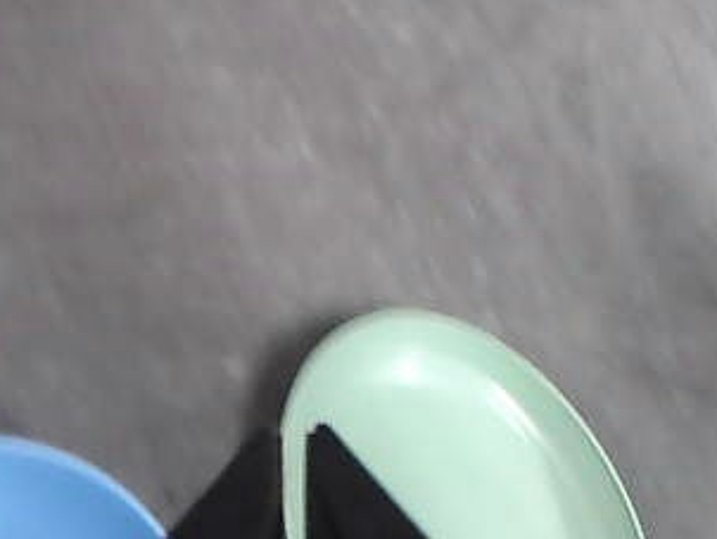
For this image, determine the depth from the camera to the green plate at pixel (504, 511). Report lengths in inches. It's roughly 19.6 in from the lens.
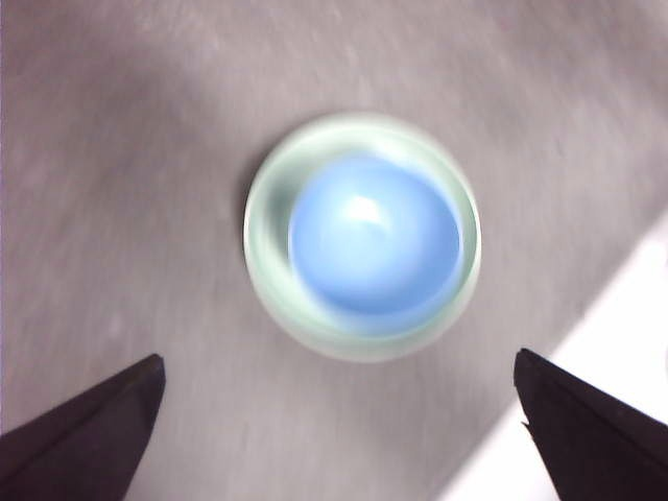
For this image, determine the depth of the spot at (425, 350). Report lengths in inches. It's roughly 16.2 in from the lens.
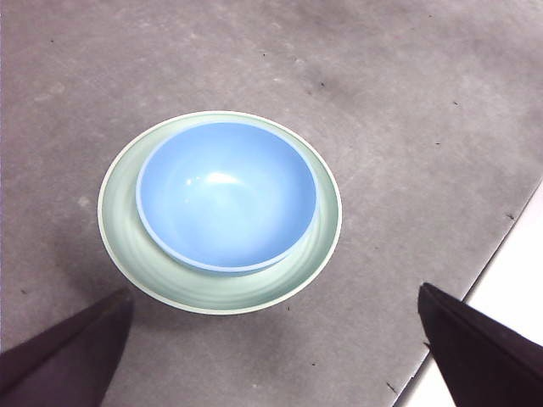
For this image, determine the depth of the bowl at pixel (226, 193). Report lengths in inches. It's roughly 13.4 in from the lens.
